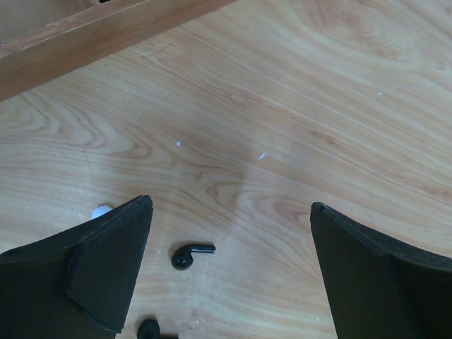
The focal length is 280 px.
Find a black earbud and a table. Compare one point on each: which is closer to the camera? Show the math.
Black earbud: pixel (189, 256), depth ~ 19.4 cm
Table: pixel (296, 99), depth ~ 22.0 cm
Depths: 19.4 < 22.0
Closer to the camera: black earbud
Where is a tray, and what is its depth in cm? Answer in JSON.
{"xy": [85, 36], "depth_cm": 14.4}
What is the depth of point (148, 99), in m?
0.189
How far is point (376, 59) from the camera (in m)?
0.240
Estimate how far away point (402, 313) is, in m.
0.068
